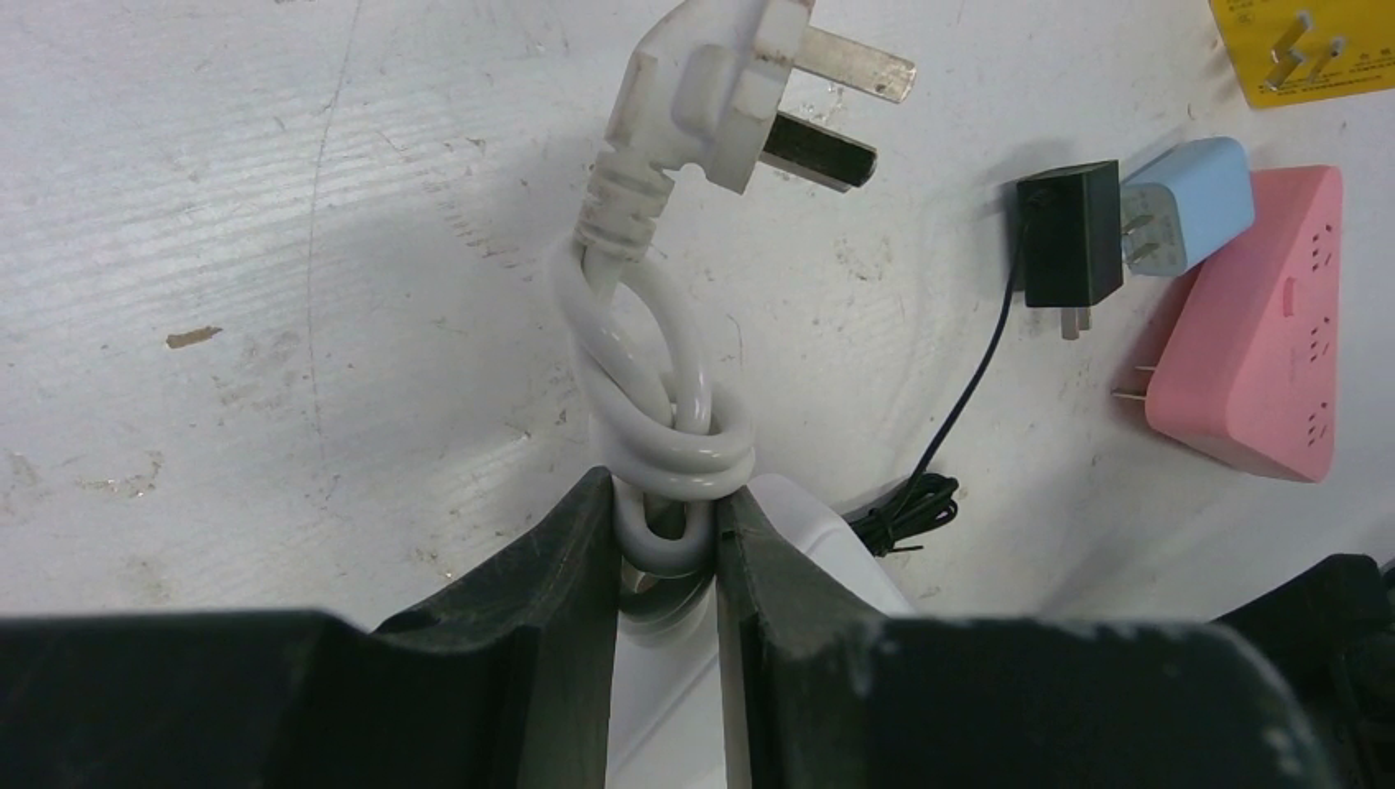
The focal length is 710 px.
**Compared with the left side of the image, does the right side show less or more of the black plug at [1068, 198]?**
More.

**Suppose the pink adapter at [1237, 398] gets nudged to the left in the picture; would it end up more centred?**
Yes.

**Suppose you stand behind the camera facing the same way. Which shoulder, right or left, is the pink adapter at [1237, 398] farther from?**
Left.

